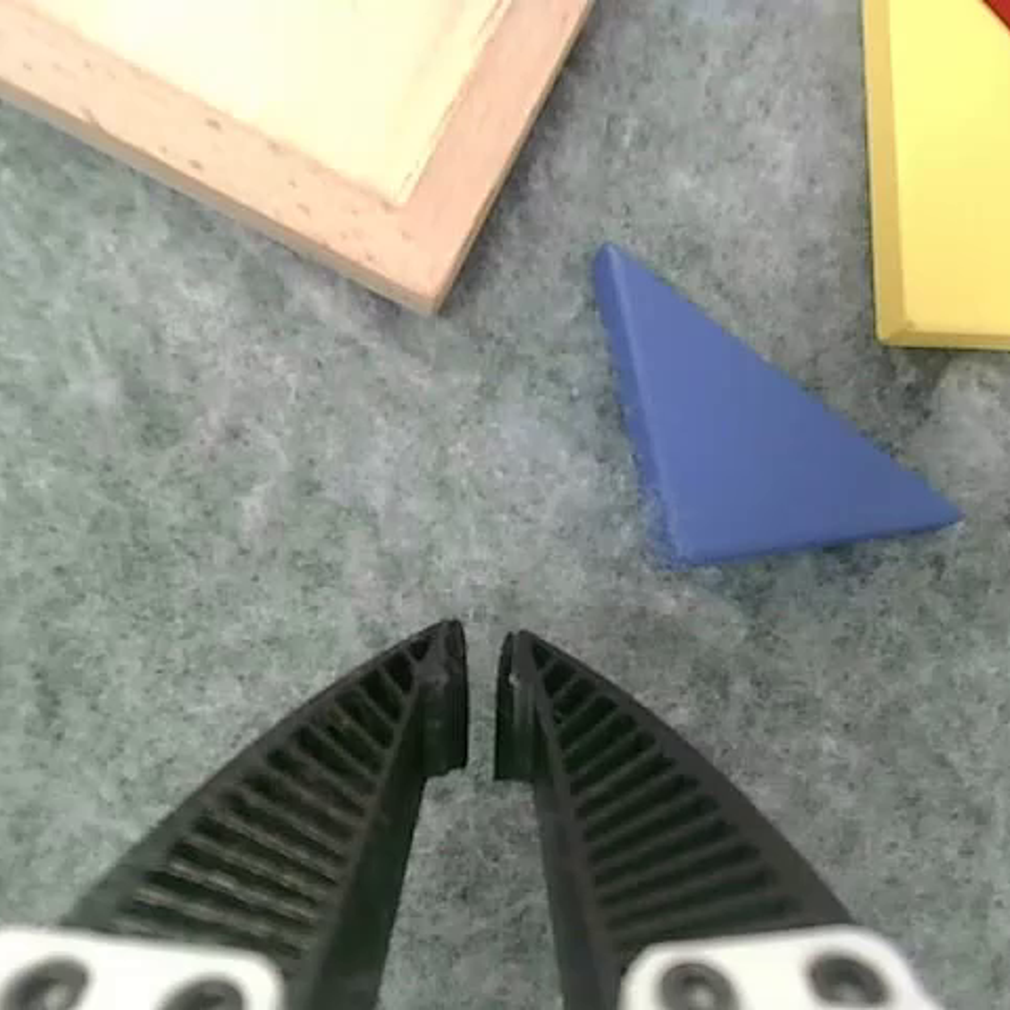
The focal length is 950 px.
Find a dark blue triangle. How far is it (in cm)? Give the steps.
Location: (741, 434)
Endpoints: (658, 541), (786, 374)
Size in the image = √((786 - 658)² + (541 - 374)²) = 210 px
Physical size ≈ 3.2 cm
Depth = focal length · physical size / size in the image = 950 · 3.2 / 210 = 14.5 cm
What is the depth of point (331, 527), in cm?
13.9
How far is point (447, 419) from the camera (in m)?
0.143
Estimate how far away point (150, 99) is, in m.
0.130
